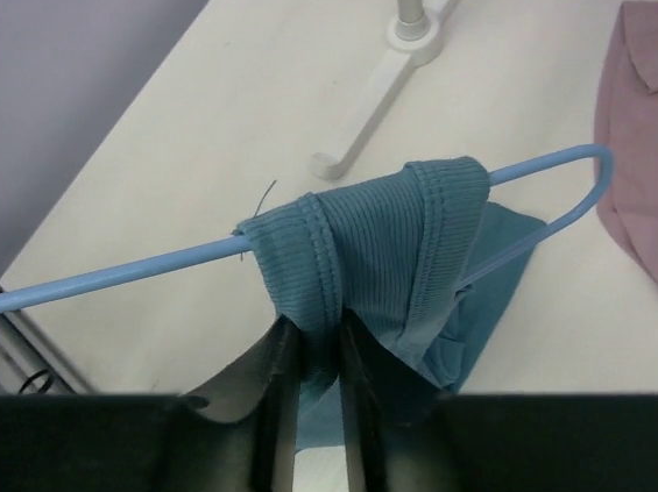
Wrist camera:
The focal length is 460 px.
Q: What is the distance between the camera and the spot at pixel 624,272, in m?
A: Approximately 0.38m
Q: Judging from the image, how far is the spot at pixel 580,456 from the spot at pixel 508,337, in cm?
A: Approximately 38cm
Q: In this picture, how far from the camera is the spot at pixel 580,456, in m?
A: Approximately 0.03m
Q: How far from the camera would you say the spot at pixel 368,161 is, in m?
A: Approximately 0.48m
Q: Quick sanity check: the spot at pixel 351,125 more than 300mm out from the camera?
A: Yes
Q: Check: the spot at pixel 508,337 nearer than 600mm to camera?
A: Yes
